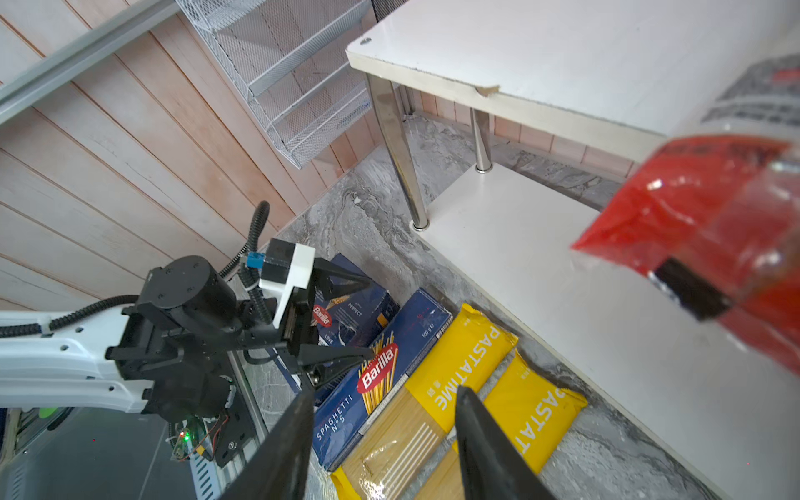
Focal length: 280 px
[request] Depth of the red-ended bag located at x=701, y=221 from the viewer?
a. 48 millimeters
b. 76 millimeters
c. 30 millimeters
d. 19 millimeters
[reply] b
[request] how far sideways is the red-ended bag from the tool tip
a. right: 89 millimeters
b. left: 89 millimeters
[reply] a
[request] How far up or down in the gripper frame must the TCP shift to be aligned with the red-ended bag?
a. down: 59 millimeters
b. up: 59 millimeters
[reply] b
